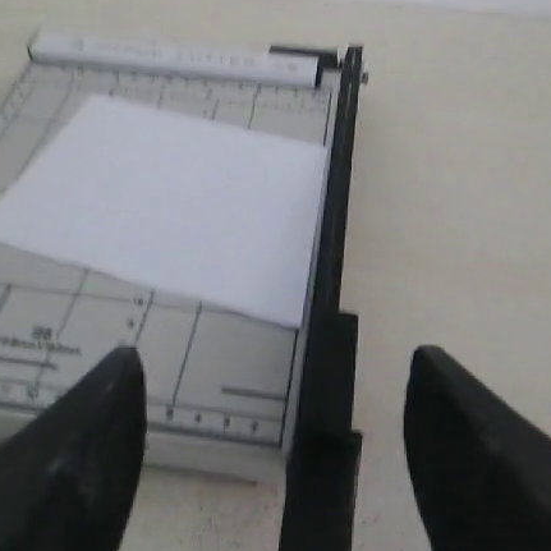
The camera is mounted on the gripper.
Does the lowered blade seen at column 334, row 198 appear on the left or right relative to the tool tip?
right
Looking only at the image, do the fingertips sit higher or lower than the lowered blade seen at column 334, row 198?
lower
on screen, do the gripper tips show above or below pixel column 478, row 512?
above
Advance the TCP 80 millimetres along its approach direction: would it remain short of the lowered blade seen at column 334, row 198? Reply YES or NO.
YES
